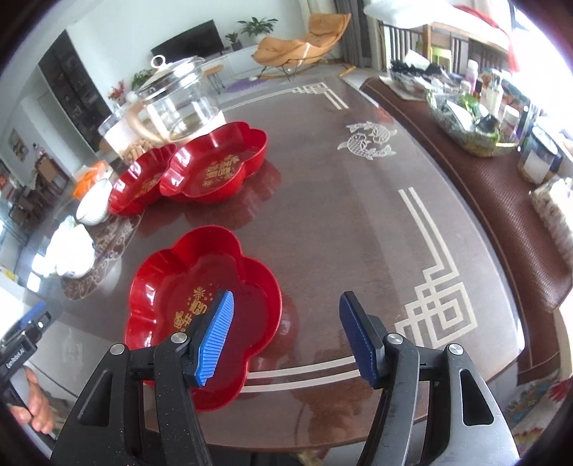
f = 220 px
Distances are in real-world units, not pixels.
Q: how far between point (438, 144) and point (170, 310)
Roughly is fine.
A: approx. 56cm
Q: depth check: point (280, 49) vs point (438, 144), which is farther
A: point (280, 49)
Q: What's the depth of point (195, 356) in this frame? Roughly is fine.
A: approx. 7cm
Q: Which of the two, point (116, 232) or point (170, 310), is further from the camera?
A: point (116, 232)
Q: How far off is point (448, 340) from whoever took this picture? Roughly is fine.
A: approx. 14cm
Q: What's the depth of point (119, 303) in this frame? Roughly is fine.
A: approx. 25cm
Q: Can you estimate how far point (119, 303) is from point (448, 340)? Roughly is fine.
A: approx. 40cm
